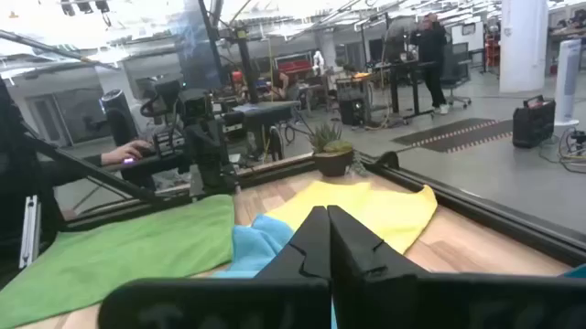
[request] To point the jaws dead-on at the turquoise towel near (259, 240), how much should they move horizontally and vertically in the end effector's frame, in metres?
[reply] The gripper should go 0.059 m to the left and 0.184 m down.
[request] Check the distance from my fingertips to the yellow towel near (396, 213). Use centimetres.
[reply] Around 42.9 cm, I'd say.
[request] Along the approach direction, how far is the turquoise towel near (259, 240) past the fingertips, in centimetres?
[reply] Approx. 25.1 cm.
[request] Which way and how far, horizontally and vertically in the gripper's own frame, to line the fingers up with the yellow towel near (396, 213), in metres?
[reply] To line the gripper up with the yellow towel near (396, 213) in its own frame, it should move 0.160 m to the right and 0.195 m down.
